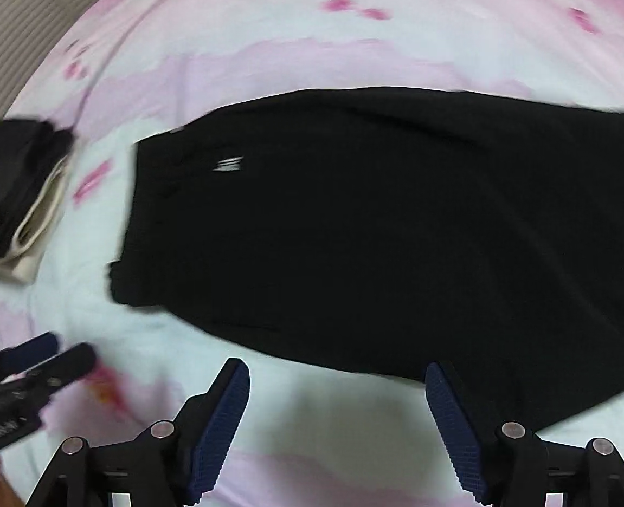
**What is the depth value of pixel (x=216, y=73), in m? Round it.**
The camera is 0.34 m from pixel (x=216, y=73).

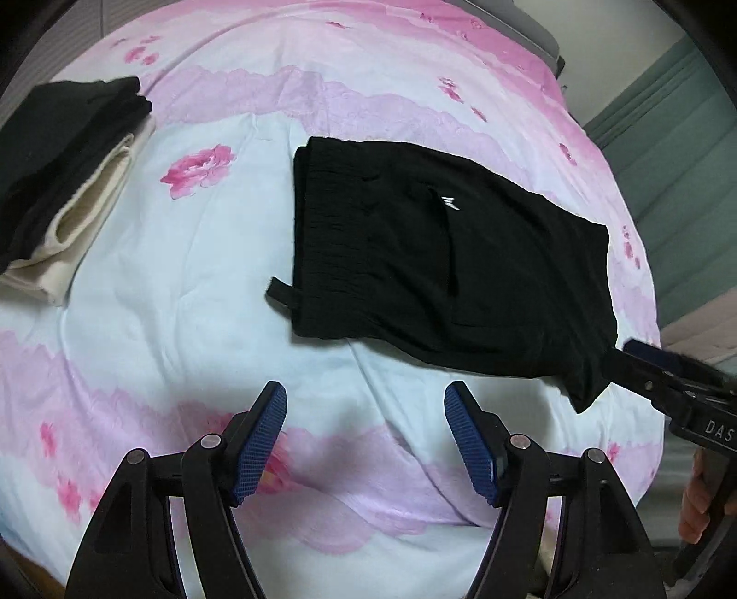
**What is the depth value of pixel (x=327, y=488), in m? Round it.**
The camera is 0.16 m from pixel (x=327, y=488).

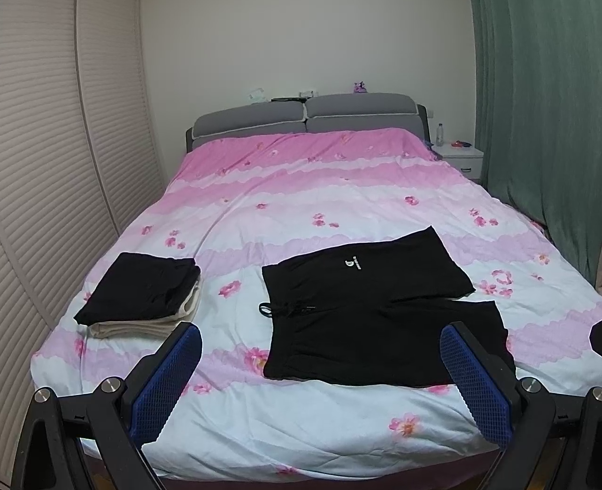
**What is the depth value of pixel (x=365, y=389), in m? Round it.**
The camera is 0.46 m from pixel (x=365, y=389).

